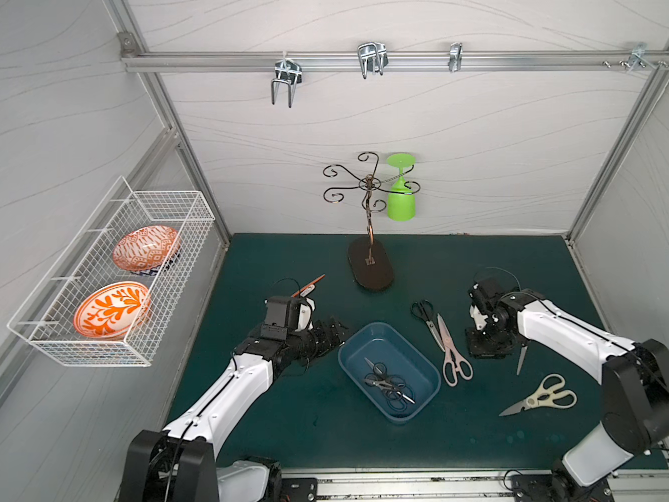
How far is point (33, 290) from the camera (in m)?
0.548
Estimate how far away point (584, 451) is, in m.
0.612
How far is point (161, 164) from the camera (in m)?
0.870
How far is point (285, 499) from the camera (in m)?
0.746
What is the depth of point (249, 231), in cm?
123.2
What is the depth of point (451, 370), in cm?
93.0
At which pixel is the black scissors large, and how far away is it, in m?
(422, 307), 1.048 m
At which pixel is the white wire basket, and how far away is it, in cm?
(114, 298), 64.9 cm
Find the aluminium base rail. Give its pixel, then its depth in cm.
(347, 496), 76.7 cm
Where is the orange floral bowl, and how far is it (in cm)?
(110, 310), 64.5 cm
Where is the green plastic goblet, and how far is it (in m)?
(400, 199), 1.007 m
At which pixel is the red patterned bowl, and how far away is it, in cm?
(143, 251), 73.9 cm
